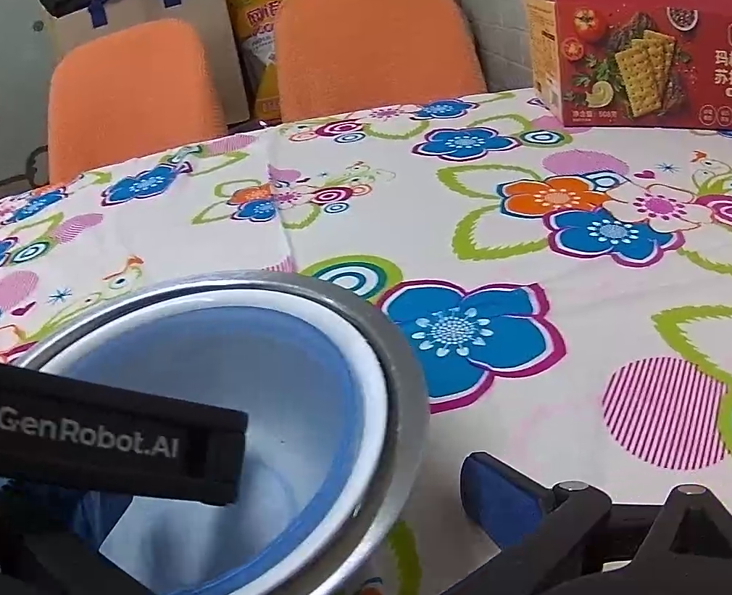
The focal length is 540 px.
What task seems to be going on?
Handling a bowl with a gripper
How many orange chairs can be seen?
Two
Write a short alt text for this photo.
A robot gripper holds a bowl over a table covered with a bright floral tablecloth.
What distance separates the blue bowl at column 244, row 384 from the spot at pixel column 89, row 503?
2.6 inches
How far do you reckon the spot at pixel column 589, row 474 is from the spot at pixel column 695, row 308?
4.3 inches
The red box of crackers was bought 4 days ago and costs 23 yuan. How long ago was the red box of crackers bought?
4 days ago
